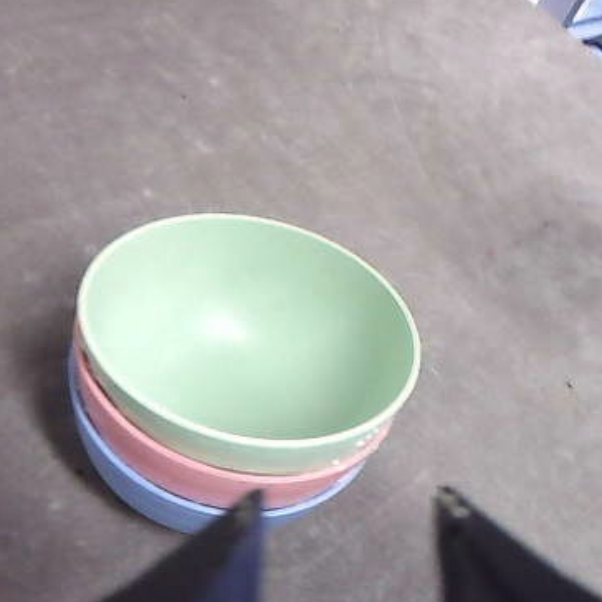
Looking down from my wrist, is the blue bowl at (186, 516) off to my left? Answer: yes
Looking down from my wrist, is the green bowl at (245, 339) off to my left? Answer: yes
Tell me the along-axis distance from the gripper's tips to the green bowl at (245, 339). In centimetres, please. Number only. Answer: 29.3
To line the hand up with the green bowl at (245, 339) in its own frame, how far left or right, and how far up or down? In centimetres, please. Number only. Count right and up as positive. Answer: [-6.1, -6.5]
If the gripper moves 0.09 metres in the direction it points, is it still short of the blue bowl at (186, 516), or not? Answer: yes
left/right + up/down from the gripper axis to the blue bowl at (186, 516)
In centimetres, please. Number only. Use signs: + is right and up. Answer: [-7.2, -10.4]
